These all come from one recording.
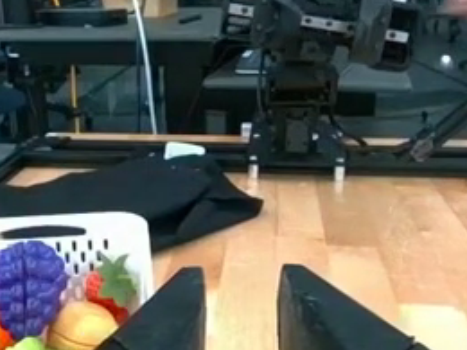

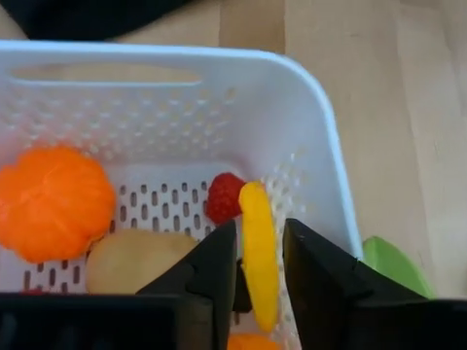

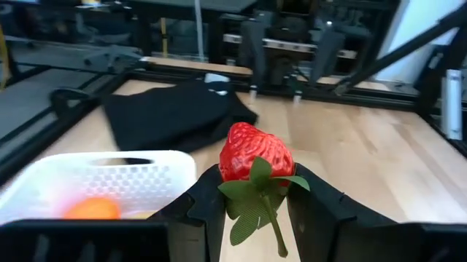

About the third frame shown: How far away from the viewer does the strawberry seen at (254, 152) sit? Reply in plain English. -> The strawberry seen at (254, 152) sits 0.086m from the camera.
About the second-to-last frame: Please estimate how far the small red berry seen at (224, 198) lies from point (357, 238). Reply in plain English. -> distance from the small red berry seen at (224, 198) to point (357, 238) is roughly 0.075m
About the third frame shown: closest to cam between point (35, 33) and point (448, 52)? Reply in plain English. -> Of the two, point (35, 33) and point (448, 52), the one nearest the camera is point (448, 52).
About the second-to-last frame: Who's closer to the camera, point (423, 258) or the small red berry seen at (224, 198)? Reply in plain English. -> Point (423, 258) and the small red berry seen at (224, 198) differ in depth, and the closer of them is the small red berry seen at (224, 198).
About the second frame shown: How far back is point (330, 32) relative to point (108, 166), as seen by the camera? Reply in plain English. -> Taking point (108, 166) as the reference, point (330, 32) is farther away by 0.067m.
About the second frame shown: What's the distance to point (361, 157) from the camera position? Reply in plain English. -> The camera sees point (361, 157) at a depth of 0.206m.
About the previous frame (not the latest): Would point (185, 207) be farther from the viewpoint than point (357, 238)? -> yes
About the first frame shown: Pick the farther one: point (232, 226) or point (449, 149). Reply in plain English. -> Out of point (232, 226) and point (449, 149), the one further from the camera is point (449, 149).
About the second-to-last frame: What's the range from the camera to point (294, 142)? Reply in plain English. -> Point (294, 142) sits 0.126m from the camera.
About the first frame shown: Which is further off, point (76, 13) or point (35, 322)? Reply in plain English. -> For point (76, 13) versus point (35, 322), the deeper object is point (76, 13).
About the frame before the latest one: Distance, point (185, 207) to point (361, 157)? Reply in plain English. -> The 3D distance between point (185, 207) and point (361, 157) comes to 0.119m.
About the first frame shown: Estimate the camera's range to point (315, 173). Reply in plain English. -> The distance from the camera to point (315, 173) is 0.763m.
